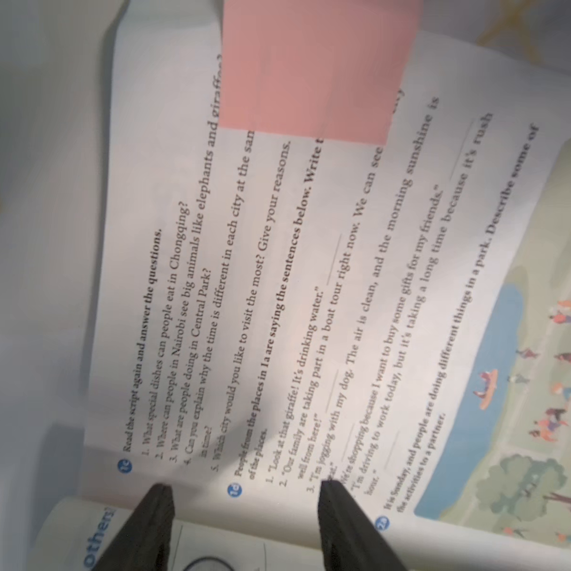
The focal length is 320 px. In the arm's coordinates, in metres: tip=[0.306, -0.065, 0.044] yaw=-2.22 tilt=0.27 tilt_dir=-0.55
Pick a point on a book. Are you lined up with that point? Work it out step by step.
Book: at (422, 318)
Spot straight below the gripper: (252, 414)
Gap right in the image ≈ 0.061 m
Gap up in the image ≈ 0.037 m
Image right, in the arm's axes = (cos(yaw), sin(yaw)) = (cos(-2.22), sin(-2.22)) = (-0.605, -0.797)
Image up, in the arm's axes = (-sin(yaw), cos(yaw)) = (0.797, -0.605)
Move = gap right × image right + gap up × image up = 0.061 × (-0.605, -0.797) + 0.037 × (0.797, -0.605) = (-0.007, -0.071) m
Target = tip + move = (0.306, -0.065) + (-0.007, -0.071) = (0.299, -0.136) m
Length of the move = √((-0.007)² + (-0.071)²) = 0.071 m
Lined up (within 0.02 m)? 0.071 ≥ 0.02, so no
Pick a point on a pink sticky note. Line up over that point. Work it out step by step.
Pink sticky note: at (314, 58)
Spot straight below the gripper: (252, 414)
Gap right in the image ≈ 0.019 m
Gap up in the image ≈ 0.115 m
Image right, in the arm's axes = (cos(yaw), sin(yaw)) = (cos(-2.22), sin(-2.22)) = (-0.605, -0.797)
Image up, in the arm's axes = (-sin(yaw), cos(yaw)) = (0.797, -0.605)
Move = gap right × image right + gap up × image up = 0.019 × (-0.605, -0.797) + 0.115 × (0.797, -0.605) = (0.080, -0.085) m
Target = tip + move = (0.306, -0.065) + (0.080, -0.085) = (0.386, -0.150) m
Length of the move = √(0.080² + (-0.085)²) = 0.117 m
Already lined up (within 0.02 m)? 0.117 ≥ 0.02, so no
